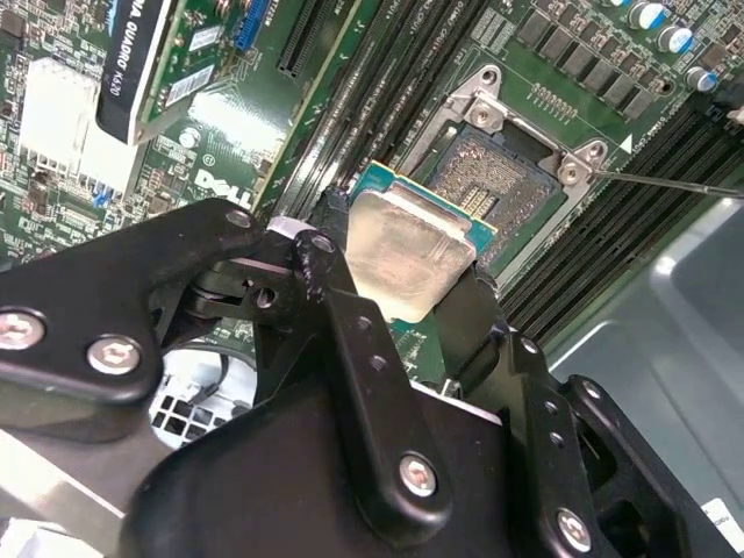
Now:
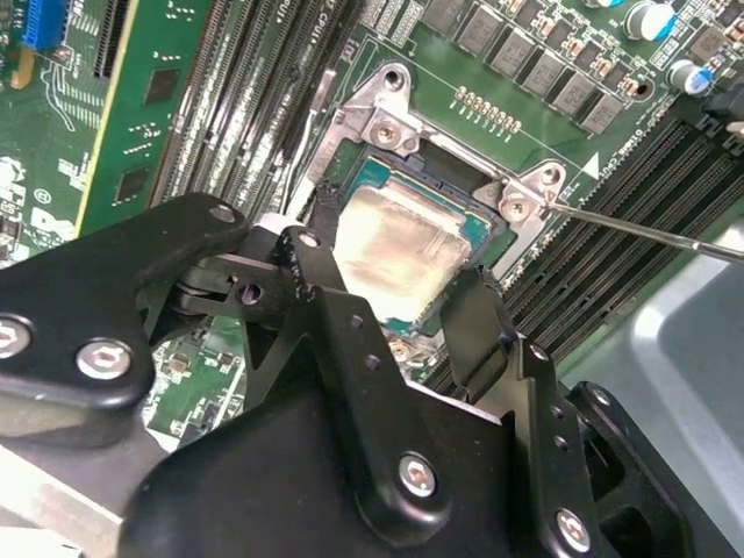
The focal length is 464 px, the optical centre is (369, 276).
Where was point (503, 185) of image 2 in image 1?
[562, 156]
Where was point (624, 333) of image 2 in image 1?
[645, 277]
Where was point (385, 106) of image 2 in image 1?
[482, 96]
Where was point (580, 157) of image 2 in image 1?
[619, 137]
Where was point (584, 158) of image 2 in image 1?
[621, 137]
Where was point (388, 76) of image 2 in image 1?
[485, 74]
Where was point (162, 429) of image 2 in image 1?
hidden
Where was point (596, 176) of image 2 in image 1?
[630, 151]
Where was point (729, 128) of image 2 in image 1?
[728, 115]
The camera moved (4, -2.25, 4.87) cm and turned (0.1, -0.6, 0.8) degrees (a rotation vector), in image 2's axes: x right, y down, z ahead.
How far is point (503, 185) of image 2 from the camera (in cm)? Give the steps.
Match in image 1: (562, 156)
Lens distortion: small
Corrected for the turn = (562, 156) rotated by (-0.1, 0.6, -0.8) degrees = (566, 154)
Parallax in x = 566 - 503 = 63 px
Pixels from centre = 566 - 369 = 197 px
Depth = (focal length * move right - pixels from centre * move ahead) / parallax = (464 * 4 - 197 * 4.87) / 63 = (1856 - 959.39) / 63 = 896.61 / 63 = 14.2 cm
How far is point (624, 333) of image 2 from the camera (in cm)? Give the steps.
Match in image 1: (645, 277)
Lens distortion: small
Corrected for the turn = (645, 277) rotated by (-0.1, 0.6, -0.8) degrees = (652, 274)
Parallax in y = 274 - 333 = -59 px
Pixels from centre = 274 - 276 = -2 px
Depth = (focal length * move down - pixels from centre * move ahead) / parallax = (464 * (-2.25) - (-2) * 4.87) / (-59) = (-1044 - (-9.74)) / (-59) = -1034.26 / (-59) = 17.5 cm
